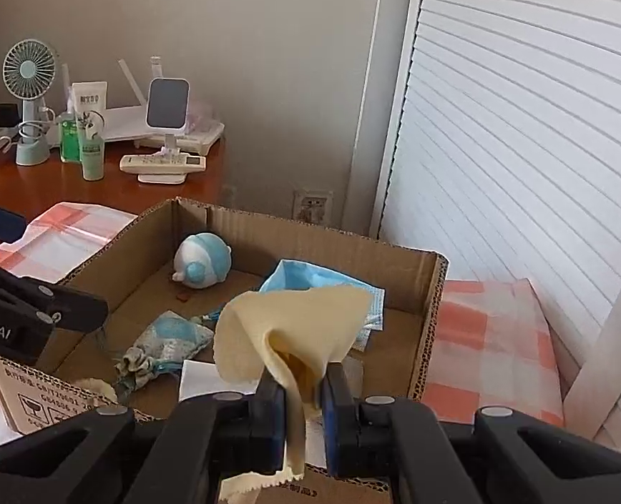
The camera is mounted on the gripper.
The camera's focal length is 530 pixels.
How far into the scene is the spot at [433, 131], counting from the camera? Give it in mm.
845 mm

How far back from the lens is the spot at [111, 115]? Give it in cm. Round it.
92 cm

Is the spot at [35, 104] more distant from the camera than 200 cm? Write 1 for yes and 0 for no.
0

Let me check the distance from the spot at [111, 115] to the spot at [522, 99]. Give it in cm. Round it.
72 cm

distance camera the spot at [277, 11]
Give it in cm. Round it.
94 cm

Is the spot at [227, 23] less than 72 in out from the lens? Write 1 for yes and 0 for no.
1

